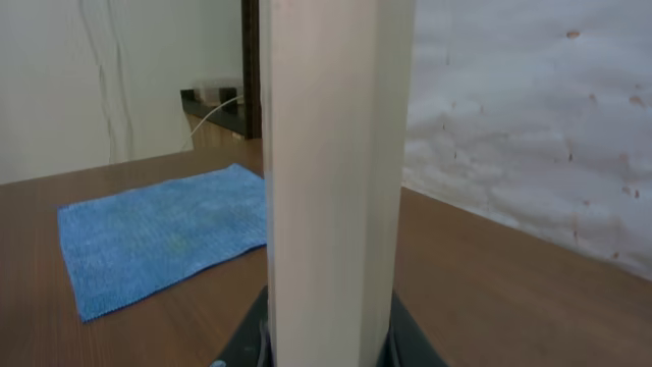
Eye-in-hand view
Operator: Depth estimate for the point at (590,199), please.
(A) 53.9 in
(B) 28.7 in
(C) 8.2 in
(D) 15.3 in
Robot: D
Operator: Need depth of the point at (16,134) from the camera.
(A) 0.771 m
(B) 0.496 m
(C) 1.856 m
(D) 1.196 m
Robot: D
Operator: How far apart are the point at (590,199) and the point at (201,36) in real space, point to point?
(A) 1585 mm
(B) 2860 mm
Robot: A
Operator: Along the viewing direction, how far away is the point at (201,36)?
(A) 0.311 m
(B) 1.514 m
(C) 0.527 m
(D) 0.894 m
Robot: B
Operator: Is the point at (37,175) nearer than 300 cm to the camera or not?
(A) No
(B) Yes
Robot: B
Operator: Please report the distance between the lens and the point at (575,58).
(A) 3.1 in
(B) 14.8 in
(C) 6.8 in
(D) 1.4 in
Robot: B
